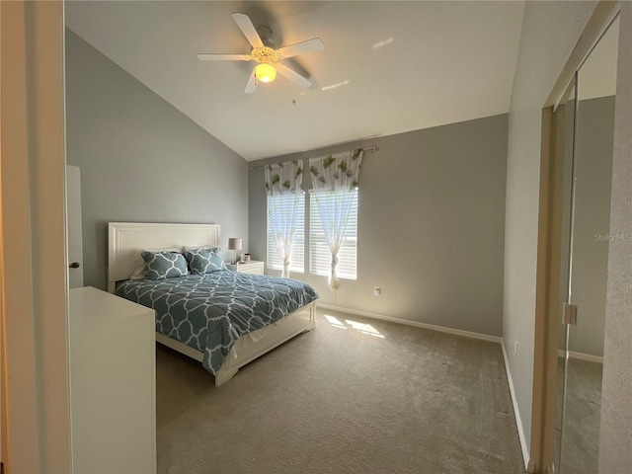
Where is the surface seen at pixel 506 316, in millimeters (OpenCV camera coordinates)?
(1927, 806, 2721)

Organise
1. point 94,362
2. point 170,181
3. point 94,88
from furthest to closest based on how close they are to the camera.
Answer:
point 170,181
point 94,88
point 94,362

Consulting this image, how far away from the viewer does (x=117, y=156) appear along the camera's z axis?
3383 millimetres

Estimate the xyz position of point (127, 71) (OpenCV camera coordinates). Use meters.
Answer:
(-2.38, -2.09, 3.39)

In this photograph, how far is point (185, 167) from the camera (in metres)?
4.09

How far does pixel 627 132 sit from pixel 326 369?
244cm

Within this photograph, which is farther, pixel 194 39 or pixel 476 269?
pixel 476 269

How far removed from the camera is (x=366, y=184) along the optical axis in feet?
12.6

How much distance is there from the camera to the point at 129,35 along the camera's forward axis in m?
2.83

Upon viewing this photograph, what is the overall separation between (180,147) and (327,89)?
2398 mm

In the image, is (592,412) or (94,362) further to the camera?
(94,362)

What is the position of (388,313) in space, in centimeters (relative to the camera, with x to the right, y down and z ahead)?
(101, 106, 373)

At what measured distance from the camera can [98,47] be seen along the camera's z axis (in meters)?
3.11

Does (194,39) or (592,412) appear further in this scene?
(194,39)

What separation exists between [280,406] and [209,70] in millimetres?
3420

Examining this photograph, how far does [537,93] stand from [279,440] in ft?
8.40

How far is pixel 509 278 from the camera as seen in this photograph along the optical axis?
2.56 metres

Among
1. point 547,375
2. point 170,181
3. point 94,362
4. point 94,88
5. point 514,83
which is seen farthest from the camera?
point 170,181

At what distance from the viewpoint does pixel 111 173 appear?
10.9ft

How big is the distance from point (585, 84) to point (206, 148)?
4439mm

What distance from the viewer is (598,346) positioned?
2.77 feet

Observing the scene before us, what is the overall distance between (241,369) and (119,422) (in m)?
1.37

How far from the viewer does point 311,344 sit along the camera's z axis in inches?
119
